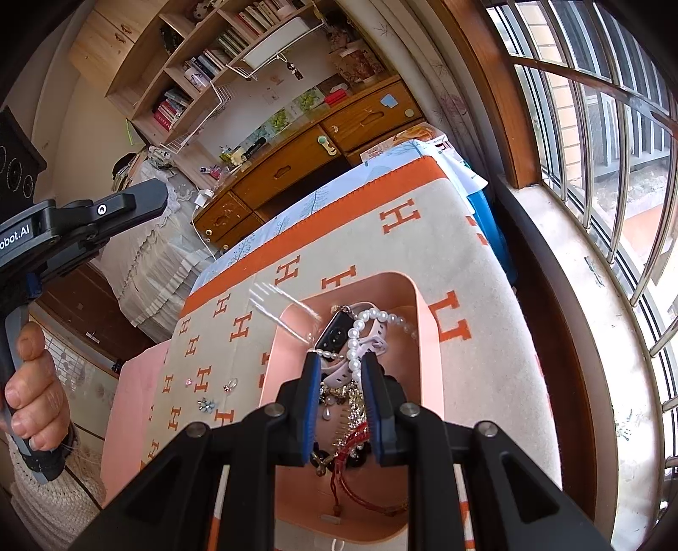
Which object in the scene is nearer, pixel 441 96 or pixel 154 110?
pixel 441 96

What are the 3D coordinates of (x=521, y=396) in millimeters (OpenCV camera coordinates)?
(111, 64, 121)

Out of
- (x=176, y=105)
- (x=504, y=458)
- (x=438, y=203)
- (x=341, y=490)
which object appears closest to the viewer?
(x=504, y=458)

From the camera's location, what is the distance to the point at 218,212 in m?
1.110

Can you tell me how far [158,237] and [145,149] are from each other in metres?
0.551

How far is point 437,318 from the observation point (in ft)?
0.624

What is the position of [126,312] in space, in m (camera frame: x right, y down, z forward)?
(-2.003, 0.185, 1.814)

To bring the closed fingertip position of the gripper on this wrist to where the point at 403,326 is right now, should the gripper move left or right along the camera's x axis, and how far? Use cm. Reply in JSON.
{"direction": "right", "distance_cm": 4.6}

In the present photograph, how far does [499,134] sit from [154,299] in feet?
6.919

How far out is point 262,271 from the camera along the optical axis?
1.382 feet

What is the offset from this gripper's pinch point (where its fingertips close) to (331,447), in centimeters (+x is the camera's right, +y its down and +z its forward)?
(-0.7, 7.3, 3.0)

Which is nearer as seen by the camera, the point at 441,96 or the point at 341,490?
the point at 341,490

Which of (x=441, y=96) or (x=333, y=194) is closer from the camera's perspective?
(x=333, y=194)

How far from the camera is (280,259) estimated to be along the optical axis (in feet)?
1.326

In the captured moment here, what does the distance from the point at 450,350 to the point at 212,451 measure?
16.0 cm

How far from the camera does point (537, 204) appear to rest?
55.5 cm

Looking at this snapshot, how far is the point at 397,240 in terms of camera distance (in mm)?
268

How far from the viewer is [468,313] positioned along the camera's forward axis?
0.176m

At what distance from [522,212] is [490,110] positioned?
31.6 cm

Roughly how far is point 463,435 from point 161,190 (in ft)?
0.574

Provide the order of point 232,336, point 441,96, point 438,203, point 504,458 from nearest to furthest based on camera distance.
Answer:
1. point 504,458
2. point 438,203
3. point 232,336
4. point 441,96

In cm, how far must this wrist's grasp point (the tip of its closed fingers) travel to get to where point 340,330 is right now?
9.0

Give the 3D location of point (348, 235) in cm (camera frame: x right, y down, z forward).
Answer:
(1.1, -7.3, 32.6)

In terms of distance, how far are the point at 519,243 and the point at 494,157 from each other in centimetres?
32.8

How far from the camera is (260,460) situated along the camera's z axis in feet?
0.177

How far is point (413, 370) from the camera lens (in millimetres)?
176

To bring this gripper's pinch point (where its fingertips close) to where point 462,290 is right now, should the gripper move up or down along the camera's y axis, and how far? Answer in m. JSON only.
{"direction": "up", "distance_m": 0.038}
